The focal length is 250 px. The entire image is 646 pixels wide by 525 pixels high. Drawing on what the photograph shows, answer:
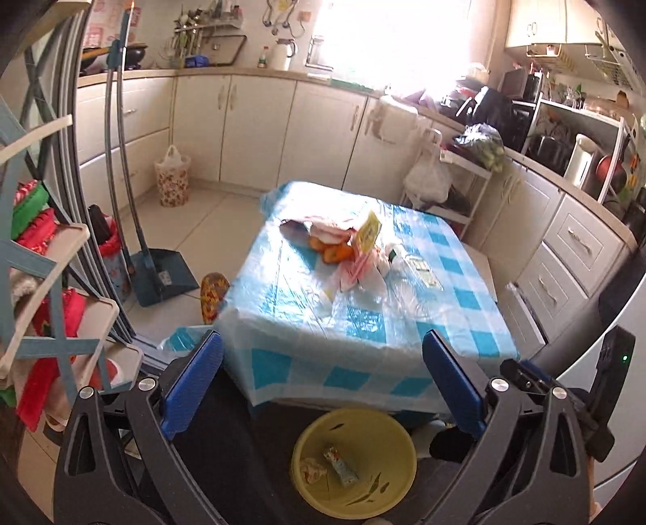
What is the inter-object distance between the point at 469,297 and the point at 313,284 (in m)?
0.322

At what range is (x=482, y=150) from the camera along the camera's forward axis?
873 mm

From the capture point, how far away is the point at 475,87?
1091mm

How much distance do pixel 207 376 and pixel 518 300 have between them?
105.0 centimetres

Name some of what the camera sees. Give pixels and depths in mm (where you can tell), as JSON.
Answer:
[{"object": "bin", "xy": [403, 477]}, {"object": "carton", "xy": [370, 232], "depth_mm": 383}, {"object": "wad", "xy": [312, 471], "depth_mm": 416}, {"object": "dustpan", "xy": [161, 275]}]

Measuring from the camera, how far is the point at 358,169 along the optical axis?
1.287 m

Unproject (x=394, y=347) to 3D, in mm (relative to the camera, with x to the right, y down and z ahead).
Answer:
(96, 111, 304)

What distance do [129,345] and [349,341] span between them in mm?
503

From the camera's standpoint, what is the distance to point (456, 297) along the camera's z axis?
0.425 m

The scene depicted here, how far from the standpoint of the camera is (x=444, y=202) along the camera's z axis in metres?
1.111

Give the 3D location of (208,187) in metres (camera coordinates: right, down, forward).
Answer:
(-0.712, -0.472, 1.422)

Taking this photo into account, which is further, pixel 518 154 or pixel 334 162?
pixel 334 162

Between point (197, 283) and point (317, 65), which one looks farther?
point (317, 65)

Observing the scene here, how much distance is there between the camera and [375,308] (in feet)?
1.167

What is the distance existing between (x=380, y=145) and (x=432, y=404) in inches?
47.48

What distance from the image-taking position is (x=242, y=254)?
106.1 centimetres

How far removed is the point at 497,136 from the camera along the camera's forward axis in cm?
83.5

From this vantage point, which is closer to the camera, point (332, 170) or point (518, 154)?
point (518, 154)
